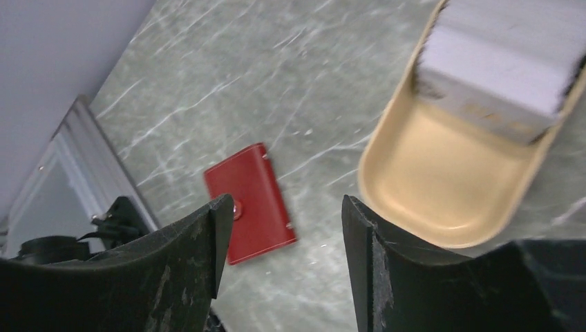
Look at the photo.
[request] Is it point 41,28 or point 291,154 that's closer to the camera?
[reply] point 291,154
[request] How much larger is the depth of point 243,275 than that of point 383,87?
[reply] approximately 42 mm
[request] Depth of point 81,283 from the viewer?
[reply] approximately 46 mm
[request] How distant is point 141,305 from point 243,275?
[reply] approximately 267 mm
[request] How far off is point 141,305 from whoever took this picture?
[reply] approximately 63 mm
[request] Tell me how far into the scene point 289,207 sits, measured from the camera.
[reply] approximately 299 mm
